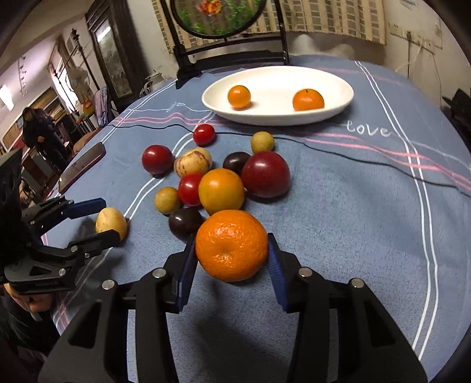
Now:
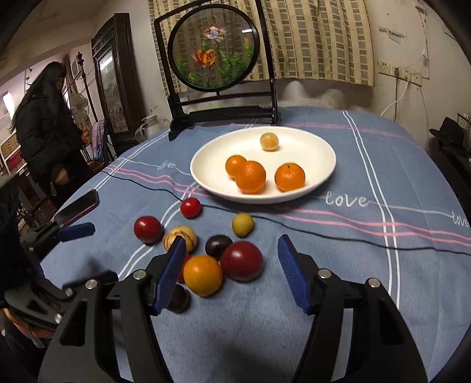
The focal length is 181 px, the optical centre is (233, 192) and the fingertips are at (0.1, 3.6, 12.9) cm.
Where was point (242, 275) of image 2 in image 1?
[267, 190]
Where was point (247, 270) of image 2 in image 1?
[273, 185]
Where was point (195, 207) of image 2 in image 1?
[209, 133]
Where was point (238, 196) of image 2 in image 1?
[255, 116]
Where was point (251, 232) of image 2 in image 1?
[272, 152]
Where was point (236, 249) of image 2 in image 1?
[260, 160]
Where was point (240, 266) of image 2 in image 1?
[265, 179]
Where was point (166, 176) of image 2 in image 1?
[175, 113]
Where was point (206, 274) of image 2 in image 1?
[226, 187]
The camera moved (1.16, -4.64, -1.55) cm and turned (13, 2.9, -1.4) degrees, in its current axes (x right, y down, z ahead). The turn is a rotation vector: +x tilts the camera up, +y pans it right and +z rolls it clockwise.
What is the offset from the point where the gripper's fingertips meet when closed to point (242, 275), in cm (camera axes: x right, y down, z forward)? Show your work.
Match in image 1: (267, 190)
Lens distortion: too large to triangulate
Depth by eye: about 15.2 cm
Right of the camera: about 0.8 cm
Down from the camera: about 7.5 cm
From the fingertips = (right, down, depth) - fingertips = (0.8, 7.5, 15.2) - (0.1, 3.6, 12.9) = (0.7, 3.9, 2.3) cm
If I closed now, would that point be between the fingertips? no
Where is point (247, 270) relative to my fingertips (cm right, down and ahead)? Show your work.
Match in image 1: (273, 185)
Lens distortion: too large to triangulate
Depth by eye: about 15.1 cm
Right of the camera: about 1.2 cm
Down from the camera: about 7.0 cm
From the fingertips = (right, down, depth) - fingertips = (1.2, 7.0, 15.1) - (0.1, 3.6, 12.9) = (1.1, 3.4, 2.2) cm
If I closed now, would that point be between the fingertips? no
